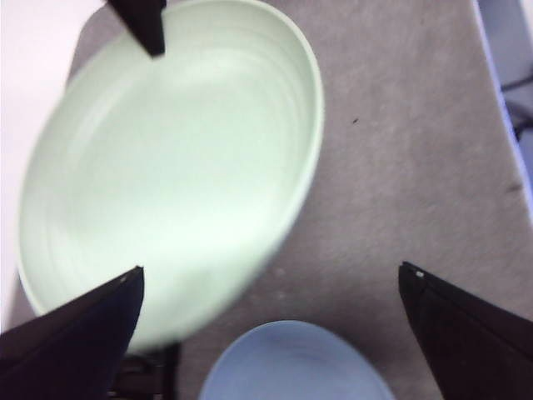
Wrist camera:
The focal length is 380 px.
the pale green plate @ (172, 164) fingertip range: 14.1 cm.
